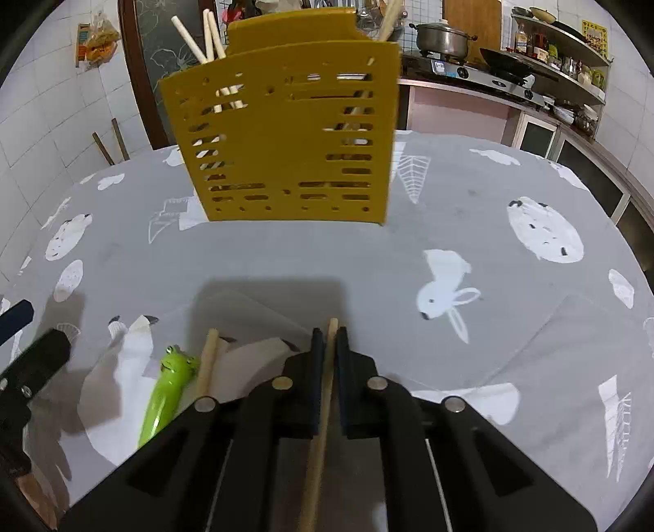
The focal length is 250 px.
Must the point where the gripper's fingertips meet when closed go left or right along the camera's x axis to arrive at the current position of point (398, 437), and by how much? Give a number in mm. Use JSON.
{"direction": "right", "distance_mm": 17}

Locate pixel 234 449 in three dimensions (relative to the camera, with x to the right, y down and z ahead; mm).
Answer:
(-23, 45, 47)

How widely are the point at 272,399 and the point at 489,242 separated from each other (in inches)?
7.11

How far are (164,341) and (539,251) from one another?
28.7 cm

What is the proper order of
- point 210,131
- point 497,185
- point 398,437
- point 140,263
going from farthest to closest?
1. point 497,185
2. point 140,263
3. point 210,131
4. point 398,437

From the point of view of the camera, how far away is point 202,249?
0.175 m

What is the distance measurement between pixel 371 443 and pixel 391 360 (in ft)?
0.142

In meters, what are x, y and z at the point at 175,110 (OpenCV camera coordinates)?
(-0.102, -0.105, 0.120)

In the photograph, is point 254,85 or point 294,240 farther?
point 294,240

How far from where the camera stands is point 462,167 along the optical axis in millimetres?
230

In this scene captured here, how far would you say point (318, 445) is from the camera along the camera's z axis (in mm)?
92

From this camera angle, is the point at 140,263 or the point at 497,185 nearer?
the point at 140,263

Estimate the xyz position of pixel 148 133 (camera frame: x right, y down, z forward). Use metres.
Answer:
(-1.156, -0.872, 1.144)

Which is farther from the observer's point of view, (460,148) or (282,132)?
(460,148)

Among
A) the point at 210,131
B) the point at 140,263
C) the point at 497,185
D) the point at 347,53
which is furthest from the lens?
the point at 497,185

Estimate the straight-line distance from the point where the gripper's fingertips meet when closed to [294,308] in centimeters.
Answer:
2.7

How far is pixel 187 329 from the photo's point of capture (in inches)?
5.26

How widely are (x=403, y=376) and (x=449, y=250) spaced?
0.095m

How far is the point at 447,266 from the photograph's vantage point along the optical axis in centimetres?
15.3

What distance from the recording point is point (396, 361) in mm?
118

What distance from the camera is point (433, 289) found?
143mm

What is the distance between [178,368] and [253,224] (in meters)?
0.120

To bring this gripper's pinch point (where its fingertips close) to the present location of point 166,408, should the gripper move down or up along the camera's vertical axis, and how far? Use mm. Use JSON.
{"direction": "down", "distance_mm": 36}

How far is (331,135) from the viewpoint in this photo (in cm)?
13.6

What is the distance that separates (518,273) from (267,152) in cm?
19.5

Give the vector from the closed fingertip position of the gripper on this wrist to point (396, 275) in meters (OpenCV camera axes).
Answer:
(0.041, -0.033, 0.022)

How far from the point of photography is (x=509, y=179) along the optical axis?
0.728ft
